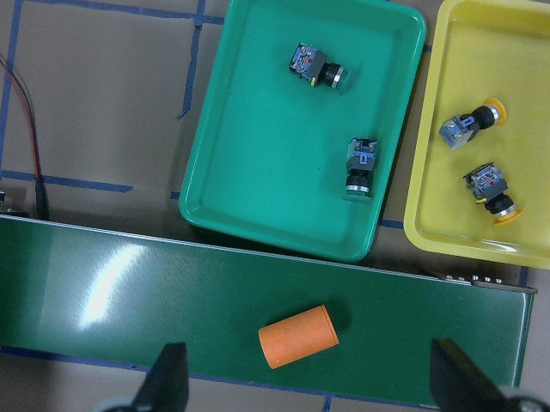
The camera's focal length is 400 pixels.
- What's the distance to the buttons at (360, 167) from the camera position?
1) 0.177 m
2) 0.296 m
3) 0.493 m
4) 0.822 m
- 3
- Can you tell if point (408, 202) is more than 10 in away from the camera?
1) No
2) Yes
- 2
